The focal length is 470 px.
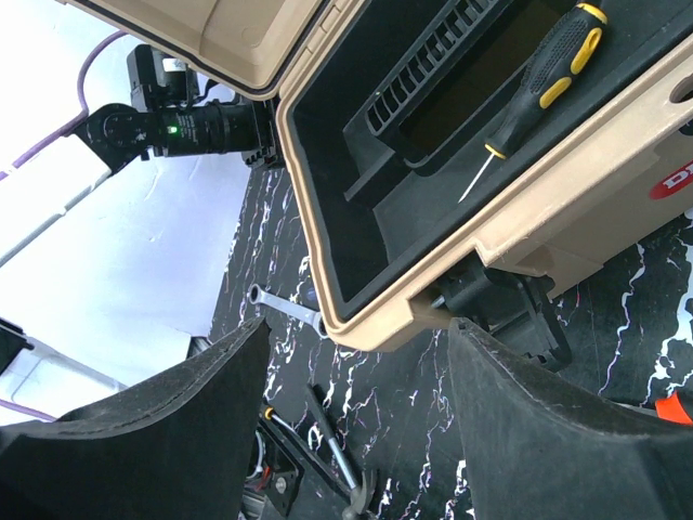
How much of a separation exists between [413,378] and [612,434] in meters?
0.429

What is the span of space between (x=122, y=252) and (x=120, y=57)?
303 mm

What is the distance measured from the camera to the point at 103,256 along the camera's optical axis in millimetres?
773

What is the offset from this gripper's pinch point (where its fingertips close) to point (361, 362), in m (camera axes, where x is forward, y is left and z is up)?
(0.383, -0.013, -0.096)

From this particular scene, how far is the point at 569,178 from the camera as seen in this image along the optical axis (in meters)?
0.192

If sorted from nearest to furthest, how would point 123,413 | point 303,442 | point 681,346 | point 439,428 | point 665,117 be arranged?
1. point 123,413
2. point 665,117
3. point 681,346
4. point 439,428
5. point 303,442

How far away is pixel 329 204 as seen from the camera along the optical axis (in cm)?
34.2

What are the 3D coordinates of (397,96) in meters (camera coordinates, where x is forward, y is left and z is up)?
(0.283, -0.031, 0.098)

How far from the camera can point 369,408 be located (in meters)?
0.509

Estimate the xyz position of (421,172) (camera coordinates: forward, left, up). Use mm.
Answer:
(320, -52, 60)

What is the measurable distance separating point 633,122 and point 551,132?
35mm

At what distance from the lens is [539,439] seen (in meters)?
0.070

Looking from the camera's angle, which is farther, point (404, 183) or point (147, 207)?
point (147, 207)

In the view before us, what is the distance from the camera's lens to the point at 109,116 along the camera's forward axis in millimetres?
483

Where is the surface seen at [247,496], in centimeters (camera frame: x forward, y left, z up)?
(65.8, 13.9, -33.3)

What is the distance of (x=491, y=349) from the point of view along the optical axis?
0.360 feet

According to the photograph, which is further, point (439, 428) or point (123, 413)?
point (439, 428)

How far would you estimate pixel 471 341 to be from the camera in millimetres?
115

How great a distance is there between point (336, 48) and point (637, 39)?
0.677 ft

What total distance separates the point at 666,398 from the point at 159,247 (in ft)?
2.475

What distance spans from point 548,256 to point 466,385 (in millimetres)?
171

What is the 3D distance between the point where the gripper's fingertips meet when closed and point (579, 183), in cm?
11.2

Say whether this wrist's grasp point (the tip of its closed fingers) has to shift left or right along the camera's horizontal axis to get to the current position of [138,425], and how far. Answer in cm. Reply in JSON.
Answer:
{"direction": "left", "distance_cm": 3.3}

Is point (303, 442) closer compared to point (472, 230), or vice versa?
point (472, 230)

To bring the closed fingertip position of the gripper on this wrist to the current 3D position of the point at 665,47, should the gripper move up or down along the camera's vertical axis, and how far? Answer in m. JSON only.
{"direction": "up", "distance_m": 0.101}

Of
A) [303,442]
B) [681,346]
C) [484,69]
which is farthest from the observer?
[303,442]

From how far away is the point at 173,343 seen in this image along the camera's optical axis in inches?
34.62
